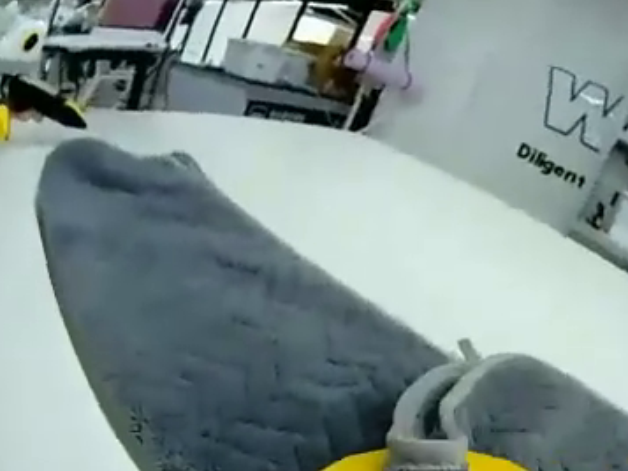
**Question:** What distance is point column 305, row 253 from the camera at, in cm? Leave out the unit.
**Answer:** 29.5

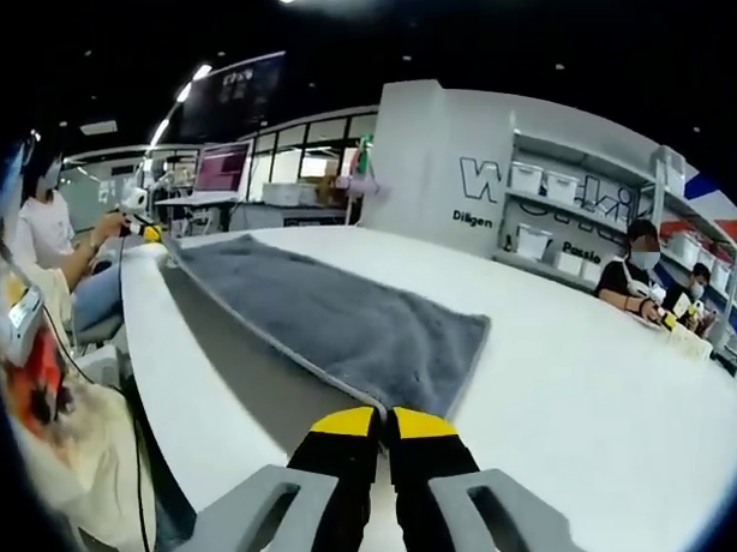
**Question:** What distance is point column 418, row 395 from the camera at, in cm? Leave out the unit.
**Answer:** 19.3

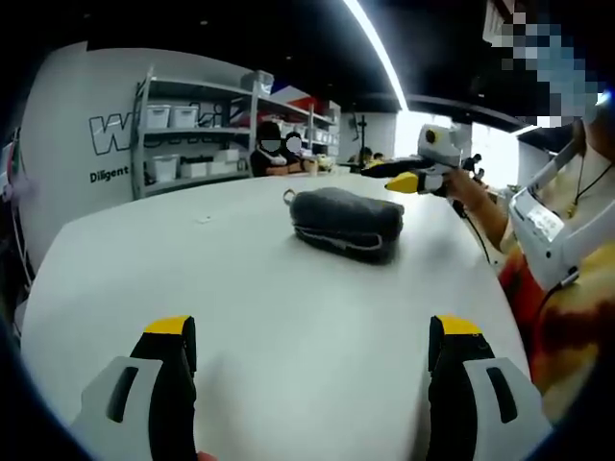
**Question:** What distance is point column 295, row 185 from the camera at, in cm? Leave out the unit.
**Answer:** 96.0

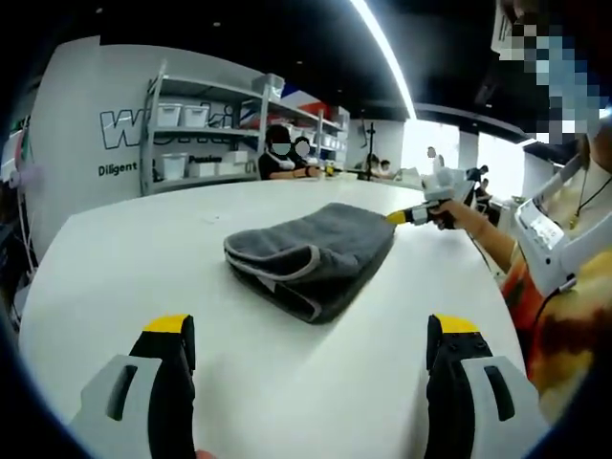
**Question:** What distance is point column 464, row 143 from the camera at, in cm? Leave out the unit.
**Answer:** 441.8

